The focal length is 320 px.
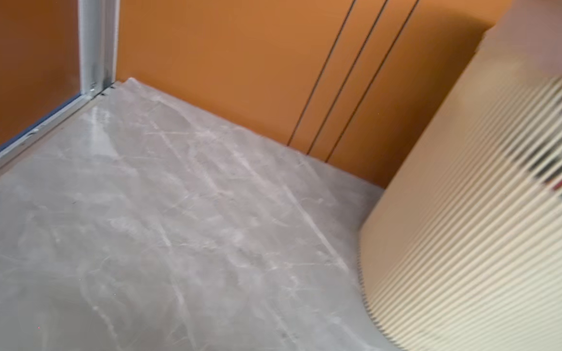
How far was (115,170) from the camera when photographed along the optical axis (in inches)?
14.62

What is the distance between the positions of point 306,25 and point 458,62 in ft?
0.696

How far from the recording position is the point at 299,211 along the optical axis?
45.2 cm

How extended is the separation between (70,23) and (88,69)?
0.076 meters

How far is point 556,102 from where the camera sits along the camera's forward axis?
0.781ft

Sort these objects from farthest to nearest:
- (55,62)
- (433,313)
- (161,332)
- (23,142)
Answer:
(55,62) → (23,142) → (433,313) → (161,332)

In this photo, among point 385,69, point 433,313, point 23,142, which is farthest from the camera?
point 385,69

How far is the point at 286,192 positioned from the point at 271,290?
16.5cm

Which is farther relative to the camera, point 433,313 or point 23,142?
point 23,142

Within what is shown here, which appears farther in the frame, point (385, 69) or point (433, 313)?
point (385, 69)

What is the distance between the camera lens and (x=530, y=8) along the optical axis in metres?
0.285

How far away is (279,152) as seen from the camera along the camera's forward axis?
21.54 inches

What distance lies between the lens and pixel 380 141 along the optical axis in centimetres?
56.9

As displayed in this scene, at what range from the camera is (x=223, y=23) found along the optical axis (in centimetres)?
49.7

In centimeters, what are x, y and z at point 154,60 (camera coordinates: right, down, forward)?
(-21.0, -17.5, 53.2)

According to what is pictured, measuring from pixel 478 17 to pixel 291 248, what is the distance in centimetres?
36.3

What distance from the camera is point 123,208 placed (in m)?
0.334

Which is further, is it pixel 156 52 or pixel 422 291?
pixel 156 52

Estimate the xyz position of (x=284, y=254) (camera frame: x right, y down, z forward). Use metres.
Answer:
(0.002, 0.088, 0.380)

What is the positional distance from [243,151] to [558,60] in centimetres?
35.4

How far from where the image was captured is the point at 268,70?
526mm

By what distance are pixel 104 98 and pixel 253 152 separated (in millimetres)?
234

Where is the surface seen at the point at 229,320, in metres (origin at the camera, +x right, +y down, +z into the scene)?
(-0.049, 0.127, 0.288)
